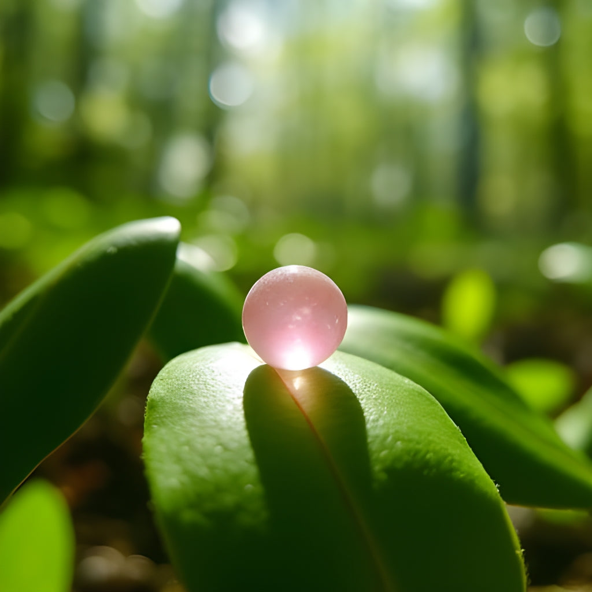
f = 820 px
<question>Planning a pinch grasp: is the rose quartz sphere @ column 295, row 317 narrower than the 2.3 centimeters finger gap?</question>
<answer>yes</answer>
